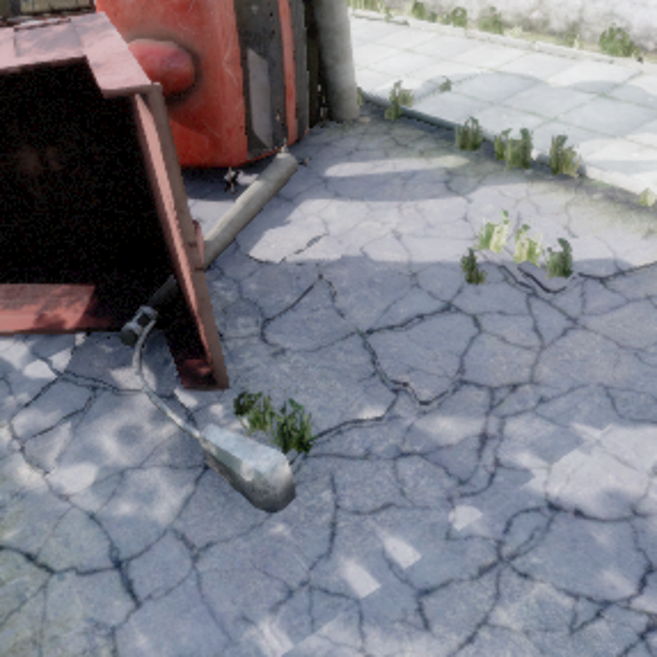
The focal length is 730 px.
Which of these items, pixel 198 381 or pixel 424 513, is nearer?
pixel 424 513

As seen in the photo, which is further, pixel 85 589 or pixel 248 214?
pixel 248 214

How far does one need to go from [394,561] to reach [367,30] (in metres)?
12.4

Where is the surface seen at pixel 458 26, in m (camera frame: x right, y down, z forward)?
(2.41, -5.86, 14.35)

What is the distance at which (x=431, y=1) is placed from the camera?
49.9ft

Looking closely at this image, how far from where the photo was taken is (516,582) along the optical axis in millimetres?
5508

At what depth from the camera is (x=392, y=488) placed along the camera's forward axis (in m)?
6.16

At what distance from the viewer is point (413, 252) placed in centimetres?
869

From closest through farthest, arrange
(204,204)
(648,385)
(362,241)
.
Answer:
(648,385) → (362,241) → (204,204)

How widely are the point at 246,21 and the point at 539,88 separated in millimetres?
4796

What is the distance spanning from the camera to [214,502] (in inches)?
241

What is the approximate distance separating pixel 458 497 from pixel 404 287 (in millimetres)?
2756

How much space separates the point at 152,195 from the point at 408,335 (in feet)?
10.00

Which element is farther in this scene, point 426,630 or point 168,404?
point 168,404

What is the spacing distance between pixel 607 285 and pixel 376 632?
4.38m

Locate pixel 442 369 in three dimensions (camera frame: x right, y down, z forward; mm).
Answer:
(973, 339, 7103)

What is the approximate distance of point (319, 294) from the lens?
8.07m

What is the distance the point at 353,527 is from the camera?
5.89 meters

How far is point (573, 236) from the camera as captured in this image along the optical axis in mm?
8653

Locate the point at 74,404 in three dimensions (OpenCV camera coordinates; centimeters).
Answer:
(-256, 75, 708)

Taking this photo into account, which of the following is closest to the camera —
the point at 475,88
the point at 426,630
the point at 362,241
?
the point at 426,630

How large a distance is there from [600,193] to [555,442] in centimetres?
405

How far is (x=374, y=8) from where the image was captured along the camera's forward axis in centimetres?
1581
